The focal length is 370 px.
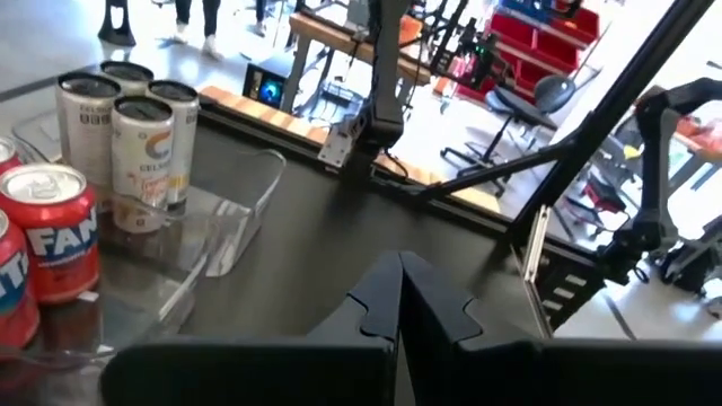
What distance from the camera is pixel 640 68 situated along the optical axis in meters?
0.567

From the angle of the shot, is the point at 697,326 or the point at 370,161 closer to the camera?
the point at 370,161

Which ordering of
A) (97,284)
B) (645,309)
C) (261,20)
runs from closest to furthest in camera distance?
(97,284)
(645,309)
(261,20)

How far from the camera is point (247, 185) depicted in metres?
0.605

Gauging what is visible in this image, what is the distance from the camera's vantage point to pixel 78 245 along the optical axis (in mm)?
331

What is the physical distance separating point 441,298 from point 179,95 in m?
0.516

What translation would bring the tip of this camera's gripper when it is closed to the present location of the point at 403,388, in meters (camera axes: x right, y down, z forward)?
(0.035, 0.191, 0.310)

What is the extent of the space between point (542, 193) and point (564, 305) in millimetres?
295

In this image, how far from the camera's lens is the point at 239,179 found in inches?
24.09

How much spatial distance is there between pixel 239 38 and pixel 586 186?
3.531 meters

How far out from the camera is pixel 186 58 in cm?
299.2

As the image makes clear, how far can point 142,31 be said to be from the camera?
3.091 meters

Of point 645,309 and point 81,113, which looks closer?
point 81,113

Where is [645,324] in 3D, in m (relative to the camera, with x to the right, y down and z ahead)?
(1.856, 0.778, 2.383)

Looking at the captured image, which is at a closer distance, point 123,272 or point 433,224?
point 123,272

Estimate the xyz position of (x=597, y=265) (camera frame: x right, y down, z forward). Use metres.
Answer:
(0.513, 0.130, 0.799)

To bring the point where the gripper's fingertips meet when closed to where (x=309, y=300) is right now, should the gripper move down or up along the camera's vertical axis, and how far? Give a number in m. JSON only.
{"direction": "down", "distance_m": 0.101}

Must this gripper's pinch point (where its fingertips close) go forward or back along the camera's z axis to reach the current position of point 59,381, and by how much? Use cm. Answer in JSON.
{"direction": "forward", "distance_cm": 19.5}

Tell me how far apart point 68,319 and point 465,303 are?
1.379 ft

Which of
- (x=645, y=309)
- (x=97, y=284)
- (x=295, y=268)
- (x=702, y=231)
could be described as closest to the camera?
(x=97, y=284)

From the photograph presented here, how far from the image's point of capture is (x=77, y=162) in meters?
0.434

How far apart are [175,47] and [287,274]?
3.321 meters

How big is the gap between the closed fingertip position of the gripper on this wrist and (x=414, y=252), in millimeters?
524

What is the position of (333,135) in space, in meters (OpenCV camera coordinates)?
(-0.062, -0.140, 0.727)

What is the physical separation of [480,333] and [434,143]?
3.225 metres

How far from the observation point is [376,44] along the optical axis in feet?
2.231

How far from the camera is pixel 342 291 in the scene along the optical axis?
19.64 inches
